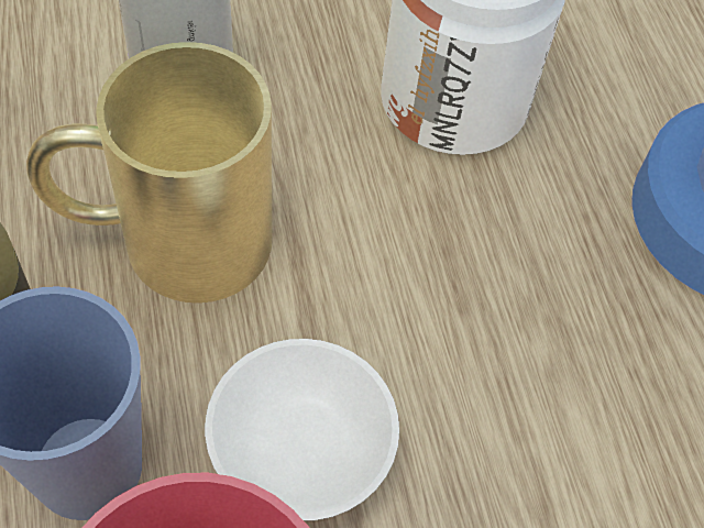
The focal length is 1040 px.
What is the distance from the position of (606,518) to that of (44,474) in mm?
237

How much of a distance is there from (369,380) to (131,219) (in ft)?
0.410

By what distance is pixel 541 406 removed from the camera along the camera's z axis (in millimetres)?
476

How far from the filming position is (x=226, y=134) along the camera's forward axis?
488 millimetres

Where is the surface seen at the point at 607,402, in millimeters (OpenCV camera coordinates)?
(117, 63, 479)

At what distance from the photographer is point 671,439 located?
0.472 meters

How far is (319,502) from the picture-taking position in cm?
43.5

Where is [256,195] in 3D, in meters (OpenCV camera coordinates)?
(-0.041, -0.030, 0.445)

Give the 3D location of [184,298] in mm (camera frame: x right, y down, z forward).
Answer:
(-79, 16, 489)

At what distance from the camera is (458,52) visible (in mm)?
478

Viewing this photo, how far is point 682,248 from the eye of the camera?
495mm

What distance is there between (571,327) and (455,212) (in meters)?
0.082

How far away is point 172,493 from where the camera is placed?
1.111 ft

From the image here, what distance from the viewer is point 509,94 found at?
507mm

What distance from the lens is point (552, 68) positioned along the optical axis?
22.97 inches
